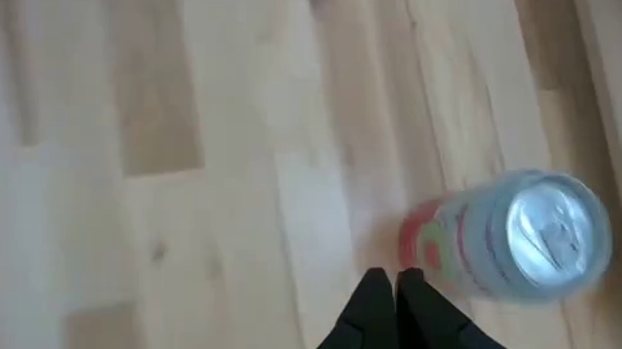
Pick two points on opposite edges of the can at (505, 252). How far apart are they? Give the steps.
Physical size ≈ 5.8 cm
Edge pixels: (505, 175), (505, 299)
Size in the image = 299 - 175 = 124 px
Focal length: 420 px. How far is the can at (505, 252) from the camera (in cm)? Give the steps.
Depth = focal length × physical size / size in the image = 420 × 5.8 / 124 = 19.6 cm
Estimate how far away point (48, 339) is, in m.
0.231
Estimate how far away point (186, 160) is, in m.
0.261
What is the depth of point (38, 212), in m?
0.237
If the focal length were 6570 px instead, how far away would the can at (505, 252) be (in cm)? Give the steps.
Depth = focal length × physical size / size in the image = 6570 × 5.8 / 124 = 307.3 cm
